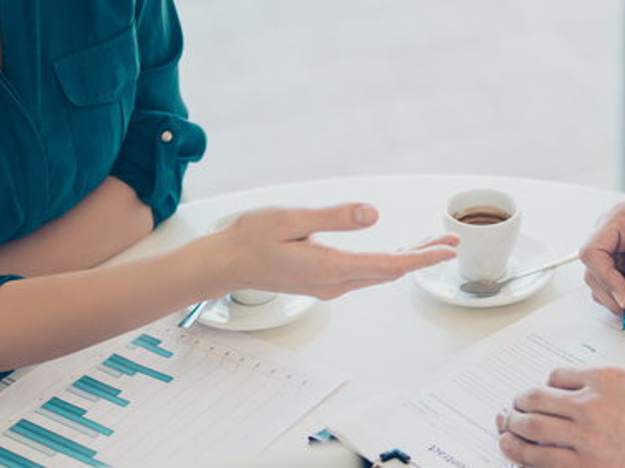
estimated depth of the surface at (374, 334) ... 1.19 metres
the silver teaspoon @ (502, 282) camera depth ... 1.23 metres
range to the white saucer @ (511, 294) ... 1.21 metres
